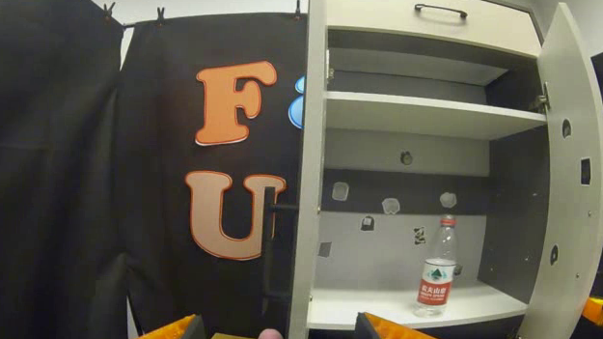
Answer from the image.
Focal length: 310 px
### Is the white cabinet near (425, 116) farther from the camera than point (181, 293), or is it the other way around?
Point (181, 293)

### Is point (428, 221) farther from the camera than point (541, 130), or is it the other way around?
Point (428, 221)

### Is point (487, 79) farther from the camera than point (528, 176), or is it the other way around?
Point (487, 79)

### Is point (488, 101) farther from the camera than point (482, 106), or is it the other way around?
Point (488, 101)

